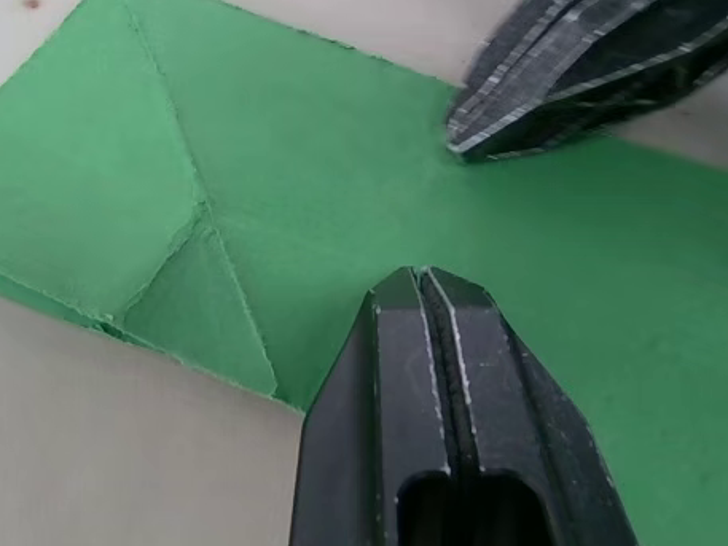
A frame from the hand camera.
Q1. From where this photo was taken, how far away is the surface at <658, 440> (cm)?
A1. Approximately 9.6 cm.

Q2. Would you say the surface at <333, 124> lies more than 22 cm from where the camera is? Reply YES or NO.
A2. NO.

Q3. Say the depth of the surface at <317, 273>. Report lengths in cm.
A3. Approximately 10.6 cm.

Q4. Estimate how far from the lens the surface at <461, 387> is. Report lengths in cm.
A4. Approximately 6.5 cm.

